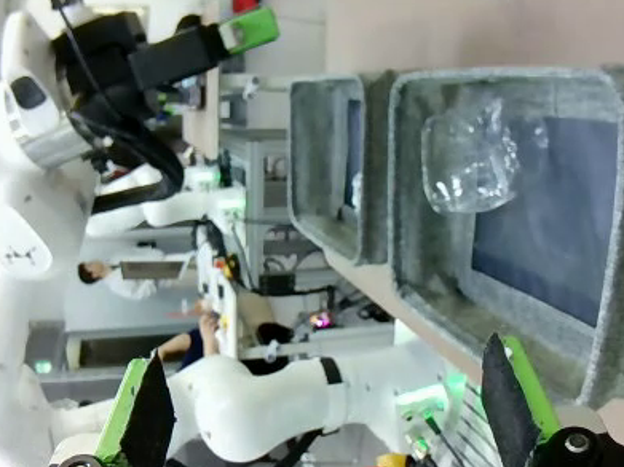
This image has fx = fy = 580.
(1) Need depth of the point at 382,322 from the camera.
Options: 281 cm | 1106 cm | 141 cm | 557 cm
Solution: 281 cm
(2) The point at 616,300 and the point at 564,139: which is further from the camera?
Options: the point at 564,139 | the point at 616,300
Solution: the point at 564,139
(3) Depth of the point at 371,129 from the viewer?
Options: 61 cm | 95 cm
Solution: 61 cm
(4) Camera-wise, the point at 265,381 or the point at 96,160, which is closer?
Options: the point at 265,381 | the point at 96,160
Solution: the point at 96,160
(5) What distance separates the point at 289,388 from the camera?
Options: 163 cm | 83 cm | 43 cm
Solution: 83 cm
